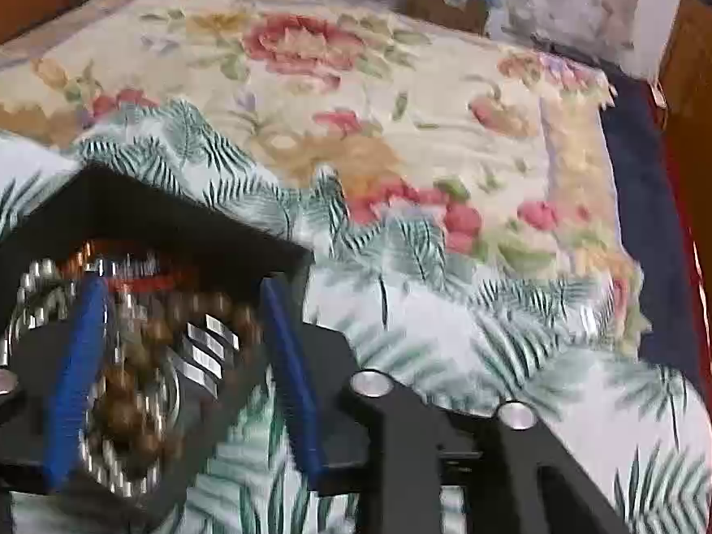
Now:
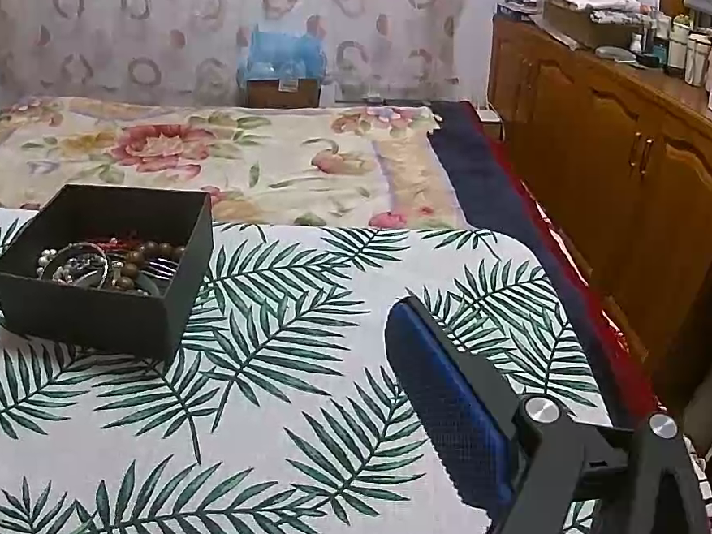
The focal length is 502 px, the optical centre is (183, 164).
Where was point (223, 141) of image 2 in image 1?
[373, 53]
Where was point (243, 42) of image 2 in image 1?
out of view
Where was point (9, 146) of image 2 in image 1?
[126, 15]
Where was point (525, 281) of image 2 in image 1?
[689, 495]
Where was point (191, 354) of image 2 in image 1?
[191, 522]
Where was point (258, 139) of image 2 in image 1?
[413, 60]
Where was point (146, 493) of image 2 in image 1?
out of view
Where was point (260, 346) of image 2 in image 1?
out of view
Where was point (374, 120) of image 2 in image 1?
[545, 72]
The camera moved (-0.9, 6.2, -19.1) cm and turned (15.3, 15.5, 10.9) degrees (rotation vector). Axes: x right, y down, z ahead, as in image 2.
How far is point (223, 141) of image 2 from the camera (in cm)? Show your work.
Match in image 1: (373, 53)
Lens distortion: too large to triangulate
Estimated depth ≈ 133.3 cm
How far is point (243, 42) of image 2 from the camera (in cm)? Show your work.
Match in image 1: out of view, so can't triangulate
Estimated depth ≈ 217.0 cm
